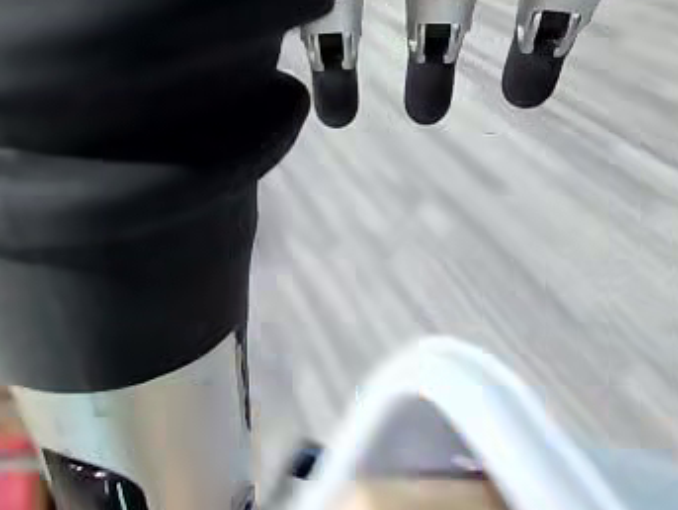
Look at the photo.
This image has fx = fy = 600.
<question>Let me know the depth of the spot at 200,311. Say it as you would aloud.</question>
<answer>Seven centimetres</answer>
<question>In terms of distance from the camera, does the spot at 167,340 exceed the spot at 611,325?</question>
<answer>No</answer>
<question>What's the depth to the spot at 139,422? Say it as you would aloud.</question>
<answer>Seven centimetres</answer>
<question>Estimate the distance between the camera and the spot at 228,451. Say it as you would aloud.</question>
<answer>Eight centimetres</answer>
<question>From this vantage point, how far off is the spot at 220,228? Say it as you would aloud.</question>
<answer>Six centimetres</answer>
